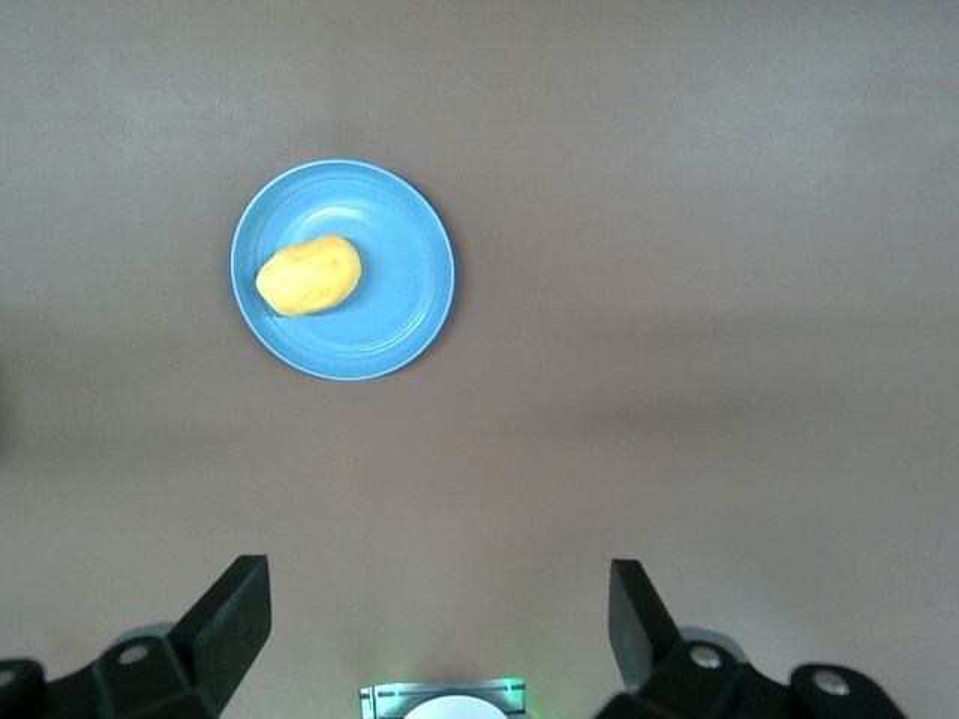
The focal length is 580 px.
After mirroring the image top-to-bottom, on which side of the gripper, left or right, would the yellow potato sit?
left
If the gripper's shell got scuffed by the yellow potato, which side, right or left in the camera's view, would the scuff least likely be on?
right
